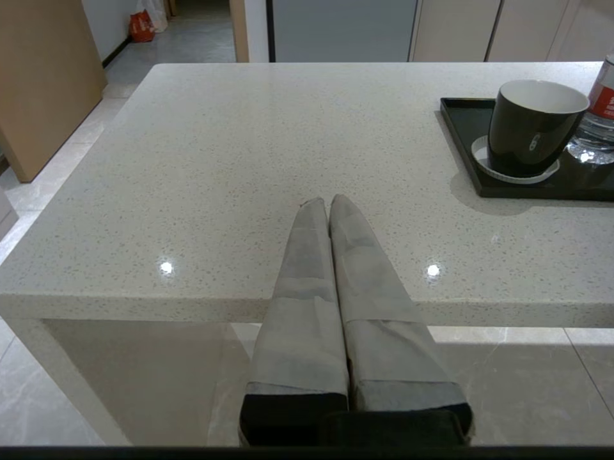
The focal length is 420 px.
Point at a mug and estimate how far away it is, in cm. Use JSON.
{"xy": [531, 124], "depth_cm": 44.0}
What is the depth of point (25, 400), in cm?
110.8
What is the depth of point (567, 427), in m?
1.049
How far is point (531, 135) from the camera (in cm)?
44.9
